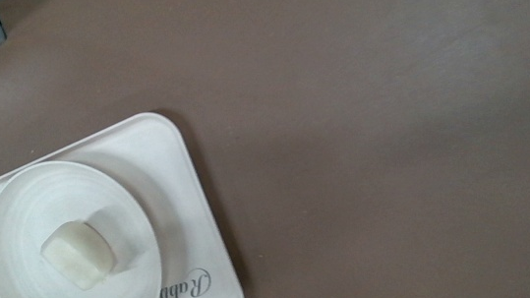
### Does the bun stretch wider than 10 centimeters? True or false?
False.

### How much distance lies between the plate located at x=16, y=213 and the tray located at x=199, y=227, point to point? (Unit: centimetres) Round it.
20 centimeters.

